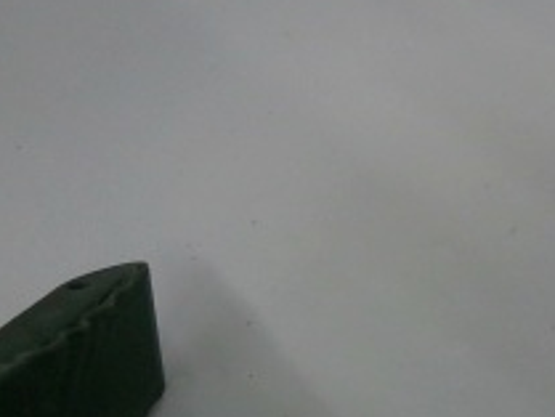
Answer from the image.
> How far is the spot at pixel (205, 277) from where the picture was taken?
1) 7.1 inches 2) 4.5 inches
2
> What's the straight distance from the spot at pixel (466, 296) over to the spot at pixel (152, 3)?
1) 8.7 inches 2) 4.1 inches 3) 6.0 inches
2
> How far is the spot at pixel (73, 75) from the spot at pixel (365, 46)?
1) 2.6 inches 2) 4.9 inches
1
